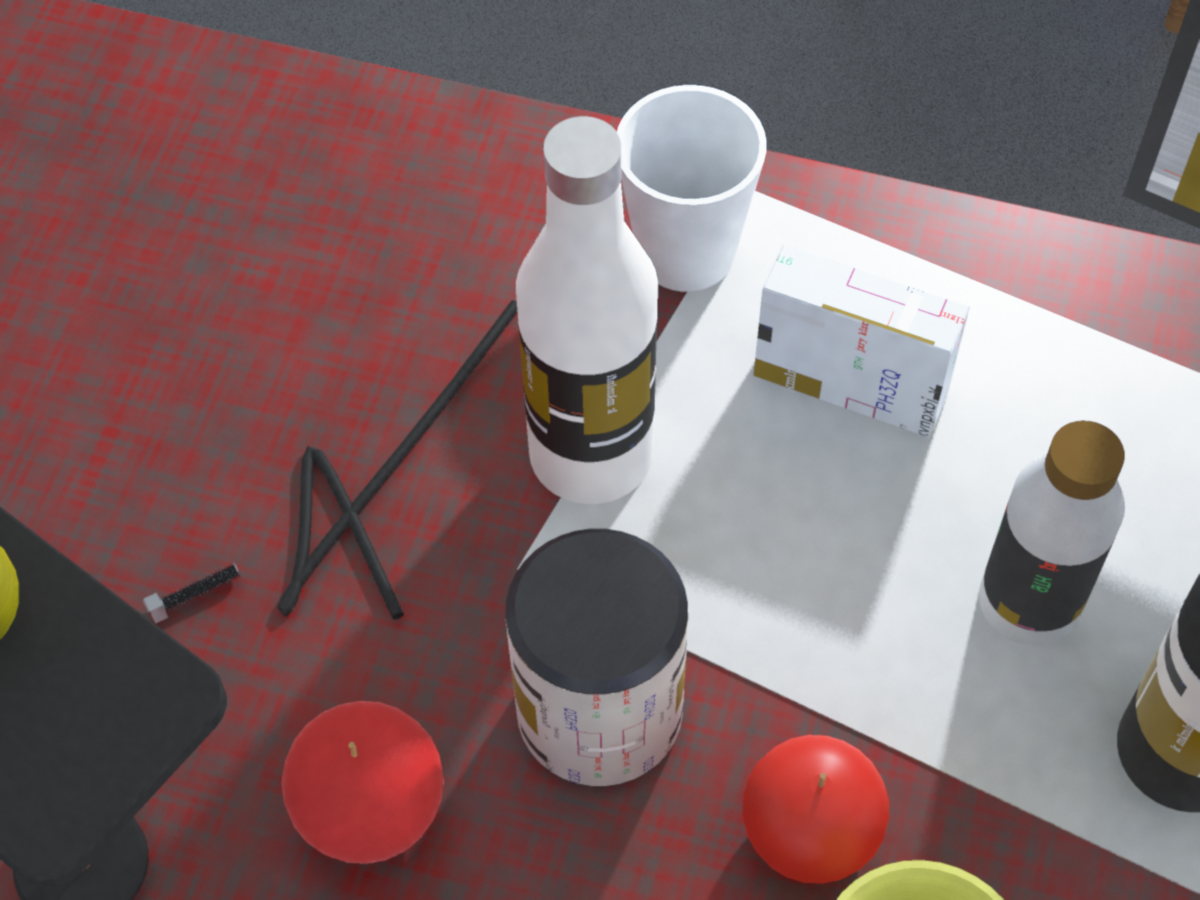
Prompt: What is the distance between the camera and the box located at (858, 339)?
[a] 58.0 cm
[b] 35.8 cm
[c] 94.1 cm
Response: [c]

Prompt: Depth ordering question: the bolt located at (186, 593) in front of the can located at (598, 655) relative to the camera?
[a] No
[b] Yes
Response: [a]

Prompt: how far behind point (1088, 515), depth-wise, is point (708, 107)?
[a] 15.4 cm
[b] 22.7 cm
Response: [a]

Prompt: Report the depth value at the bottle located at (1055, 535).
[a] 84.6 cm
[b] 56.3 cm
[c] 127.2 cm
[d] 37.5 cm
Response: [a]

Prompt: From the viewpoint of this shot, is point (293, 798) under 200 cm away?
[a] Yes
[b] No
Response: [a]

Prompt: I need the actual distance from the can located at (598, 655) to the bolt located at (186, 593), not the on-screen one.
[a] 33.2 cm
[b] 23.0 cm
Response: [b]

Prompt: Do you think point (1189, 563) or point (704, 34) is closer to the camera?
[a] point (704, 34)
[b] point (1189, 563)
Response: [b]

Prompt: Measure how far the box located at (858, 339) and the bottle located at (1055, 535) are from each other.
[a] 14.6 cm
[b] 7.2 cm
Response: [a]

